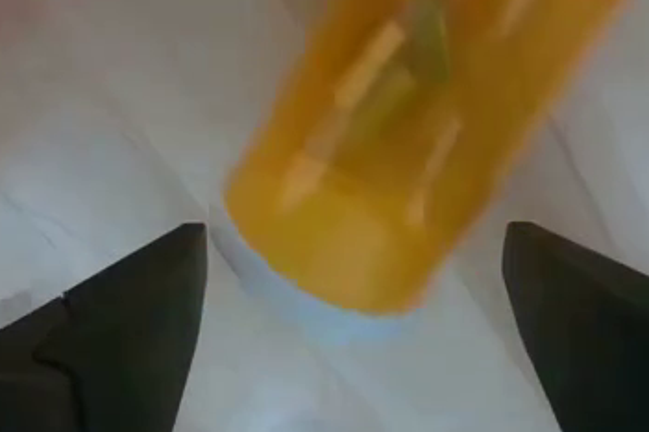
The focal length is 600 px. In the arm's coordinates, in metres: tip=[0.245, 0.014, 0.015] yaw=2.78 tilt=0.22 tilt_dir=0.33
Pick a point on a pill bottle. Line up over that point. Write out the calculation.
Pill bottle: pixel (418, 84)
Where the gripper would land: (366, 187)
Error right in the picture ≈ 0.009 m
Error up in the picture ≈ 0.022 m
Picture right, in the arm's axes = (cos(yaw), sin(yaw)) = (cos(2.78), sin(2.78)) = (-0.935, 0.354)
Picture up, in the arm's axes = (-sin(yaw), cos(yaw)) = (-0.354, -0.935)
Move = error right * picture right + error up * picture up = 0.009 * (-0.935, 0.354) + 0.022 * (-0.354, -0.935) = (-0.016, -0.017) m
Target = tip + move = (0.245, 0.014) + (-0.016, -0.017) = (0.229, -0.003) m
Distance to move = sqrt((-0.016)^2 + (-0.017)^2) = 0.023 m
Lined up before the move (within 0.02 m)? 0.023 >= 0.02, so no
